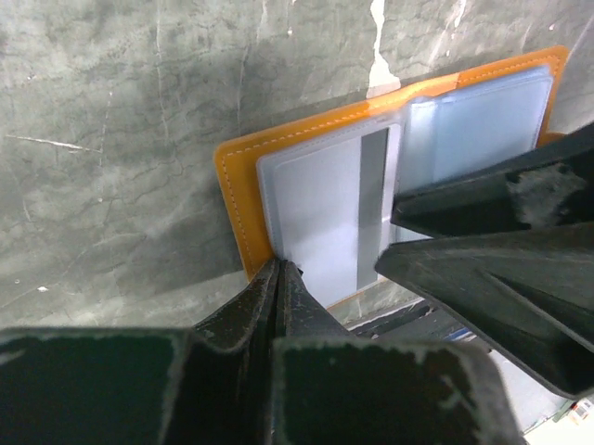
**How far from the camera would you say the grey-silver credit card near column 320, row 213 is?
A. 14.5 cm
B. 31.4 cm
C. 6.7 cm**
A. 14.5 cm

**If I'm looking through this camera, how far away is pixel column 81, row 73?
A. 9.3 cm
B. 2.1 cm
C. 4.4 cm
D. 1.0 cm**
A. 9.3 cm

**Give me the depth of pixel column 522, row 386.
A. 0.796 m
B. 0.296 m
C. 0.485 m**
C. 0.485 m

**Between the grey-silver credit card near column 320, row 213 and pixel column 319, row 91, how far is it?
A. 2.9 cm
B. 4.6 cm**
B. 4.6 cm

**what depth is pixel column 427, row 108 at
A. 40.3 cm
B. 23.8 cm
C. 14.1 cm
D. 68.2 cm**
C. 14.1 cm

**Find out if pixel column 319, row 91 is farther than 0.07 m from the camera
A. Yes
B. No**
A. Yes

